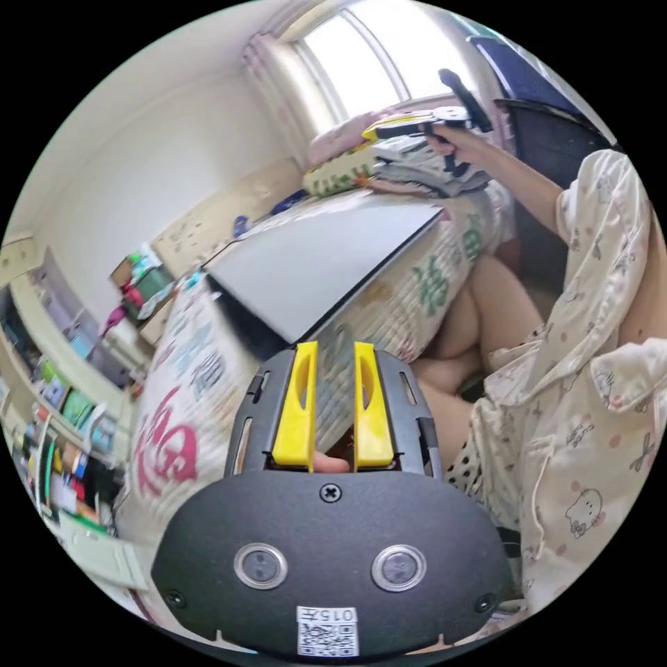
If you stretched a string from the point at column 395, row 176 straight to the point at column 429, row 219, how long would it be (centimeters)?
about 77.9 centimeters
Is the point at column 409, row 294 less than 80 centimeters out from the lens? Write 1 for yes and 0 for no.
1
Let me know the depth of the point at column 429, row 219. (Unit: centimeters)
about 44.0 centimeters
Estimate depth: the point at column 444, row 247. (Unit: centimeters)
about 50.8 centimeters
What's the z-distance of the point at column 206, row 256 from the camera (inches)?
about 97.8 inches
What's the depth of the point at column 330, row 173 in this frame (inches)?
about 66.5 inches
